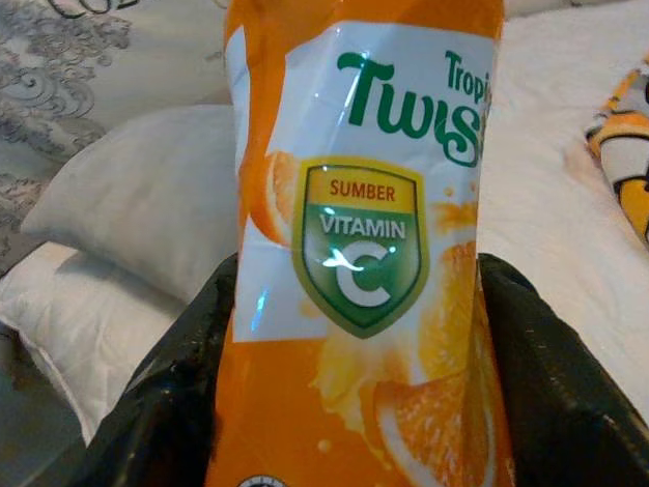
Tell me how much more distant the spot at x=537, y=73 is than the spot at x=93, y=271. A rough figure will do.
137 millimeters
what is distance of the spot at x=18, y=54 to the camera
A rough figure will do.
633 millimeters
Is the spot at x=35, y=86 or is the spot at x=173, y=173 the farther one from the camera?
the spot at x=35, y=86
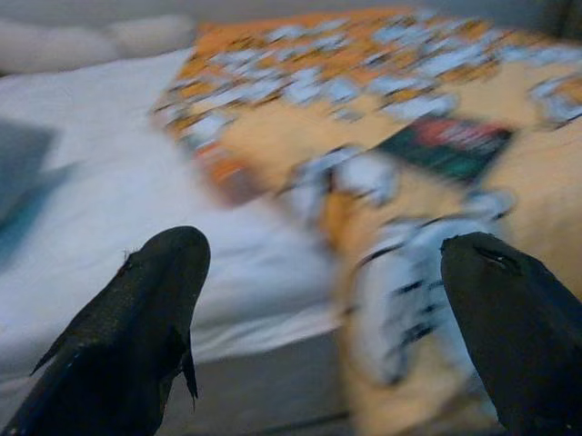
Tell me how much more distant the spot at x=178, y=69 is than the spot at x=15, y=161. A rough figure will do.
553 millimeters
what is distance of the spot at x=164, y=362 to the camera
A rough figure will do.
74 millimeters
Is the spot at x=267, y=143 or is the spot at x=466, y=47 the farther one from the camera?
the spot at x=466, y=47
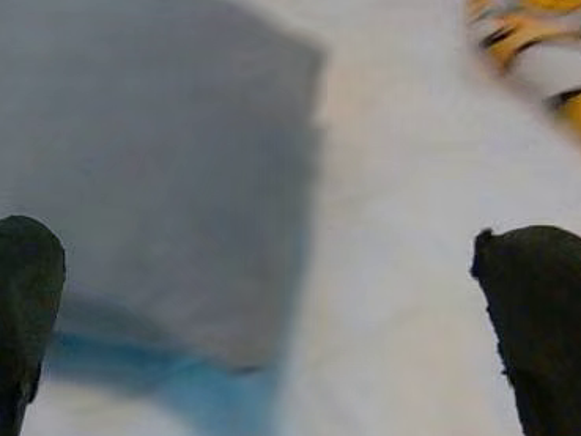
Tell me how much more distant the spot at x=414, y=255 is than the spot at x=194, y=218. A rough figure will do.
121 millimeters
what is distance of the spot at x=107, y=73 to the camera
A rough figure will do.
274 millimeters
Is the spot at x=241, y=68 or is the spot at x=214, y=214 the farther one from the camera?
the spot at x=241, y=68
